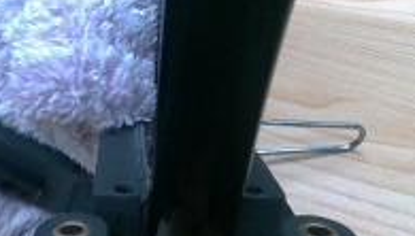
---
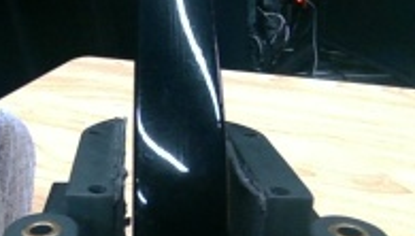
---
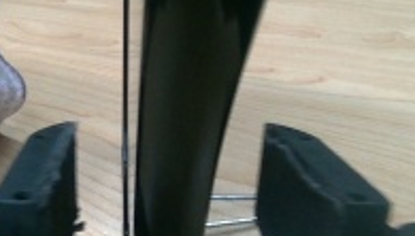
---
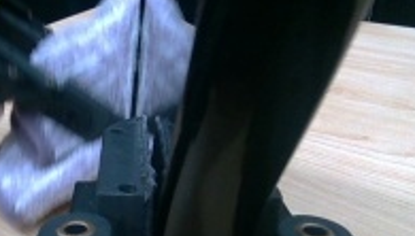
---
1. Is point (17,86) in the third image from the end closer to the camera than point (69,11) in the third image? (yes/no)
no
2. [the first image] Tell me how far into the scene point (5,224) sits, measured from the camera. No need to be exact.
13 cm
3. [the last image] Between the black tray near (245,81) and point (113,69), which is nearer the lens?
the black tray near (245,81)
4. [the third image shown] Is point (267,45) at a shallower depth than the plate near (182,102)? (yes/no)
no
